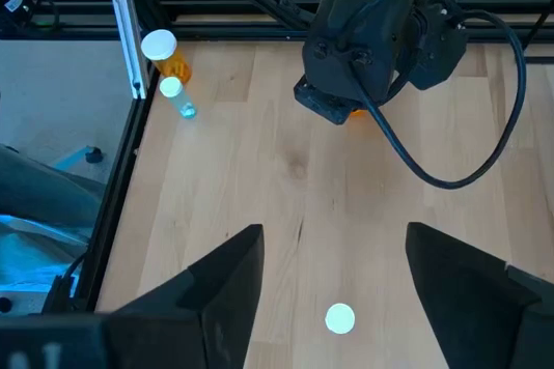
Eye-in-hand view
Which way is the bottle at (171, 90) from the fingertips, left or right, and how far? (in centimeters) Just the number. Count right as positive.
-18.3
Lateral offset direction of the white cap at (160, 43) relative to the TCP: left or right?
left
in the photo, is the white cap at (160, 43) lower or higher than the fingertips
higher
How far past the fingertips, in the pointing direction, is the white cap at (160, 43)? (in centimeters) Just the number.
37.4
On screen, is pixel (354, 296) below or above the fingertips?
below
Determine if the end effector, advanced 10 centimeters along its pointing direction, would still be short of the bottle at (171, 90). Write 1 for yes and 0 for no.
1
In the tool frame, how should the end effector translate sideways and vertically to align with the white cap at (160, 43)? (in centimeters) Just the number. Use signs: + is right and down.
-20.6, -7.1
